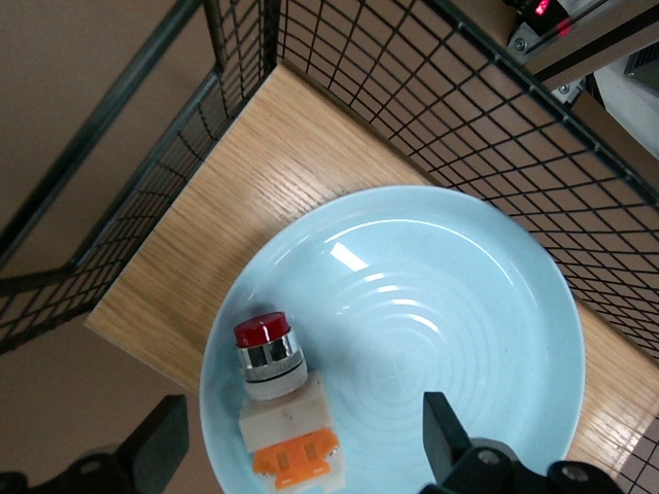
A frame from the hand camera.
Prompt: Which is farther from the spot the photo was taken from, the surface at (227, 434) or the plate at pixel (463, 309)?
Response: the plate at pixel (463, 309)

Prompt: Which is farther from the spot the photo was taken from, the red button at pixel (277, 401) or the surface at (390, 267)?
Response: the surface at (390, 267)

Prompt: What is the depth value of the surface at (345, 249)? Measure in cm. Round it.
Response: 19 cm

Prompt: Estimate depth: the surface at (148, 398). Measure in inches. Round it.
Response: 13 in

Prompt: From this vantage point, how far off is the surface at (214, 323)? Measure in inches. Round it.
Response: 7 in

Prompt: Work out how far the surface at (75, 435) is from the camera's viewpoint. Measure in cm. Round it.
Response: 33 cm

